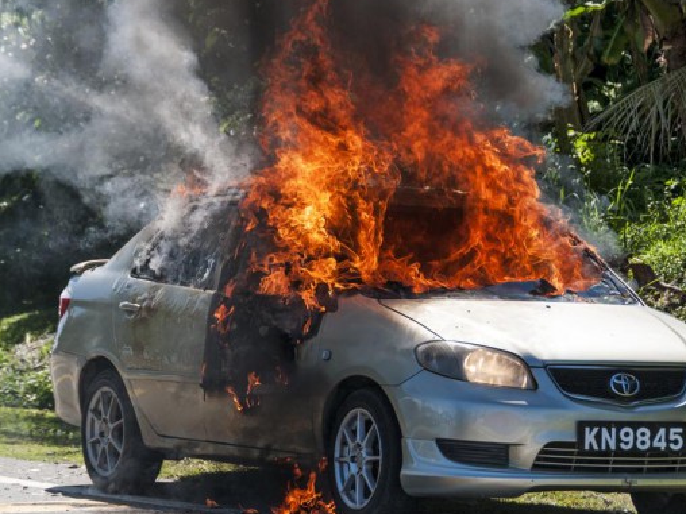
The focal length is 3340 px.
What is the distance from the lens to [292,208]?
17.4 meters

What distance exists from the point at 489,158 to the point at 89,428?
315 cm

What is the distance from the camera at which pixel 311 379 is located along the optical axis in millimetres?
16700

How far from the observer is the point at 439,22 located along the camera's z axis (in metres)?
22.4

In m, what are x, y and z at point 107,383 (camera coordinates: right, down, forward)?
(-1.39, 0.75, 19.65)

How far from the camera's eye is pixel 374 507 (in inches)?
624

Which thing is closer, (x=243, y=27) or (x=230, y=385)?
(x=230, y=385)

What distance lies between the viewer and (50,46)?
34.6 metres

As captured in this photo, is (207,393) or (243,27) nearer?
(207,393)

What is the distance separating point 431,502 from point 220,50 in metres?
7.72

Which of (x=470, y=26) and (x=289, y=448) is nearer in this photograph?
(x=289, y=448)

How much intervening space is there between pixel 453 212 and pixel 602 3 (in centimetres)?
1370

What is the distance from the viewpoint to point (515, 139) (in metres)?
19.3

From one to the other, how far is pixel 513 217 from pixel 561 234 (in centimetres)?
36

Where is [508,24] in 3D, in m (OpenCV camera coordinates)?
(1.17, -1.64, 23.60)

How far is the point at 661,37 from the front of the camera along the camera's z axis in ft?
83.0

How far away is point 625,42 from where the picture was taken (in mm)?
35449

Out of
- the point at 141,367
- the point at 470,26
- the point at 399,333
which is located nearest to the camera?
the point at 399,333

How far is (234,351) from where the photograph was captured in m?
17.4

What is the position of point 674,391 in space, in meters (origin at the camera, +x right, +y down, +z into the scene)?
(1.59, 0.65, 16.04)

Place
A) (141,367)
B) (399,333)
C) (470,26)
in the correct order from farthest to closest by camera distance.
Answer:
1. (470,26)
2. (141,367)
3. (399,333)

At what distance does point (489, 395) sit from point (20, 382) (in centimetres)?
1984

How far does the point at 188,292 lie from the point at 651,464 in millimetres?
3469
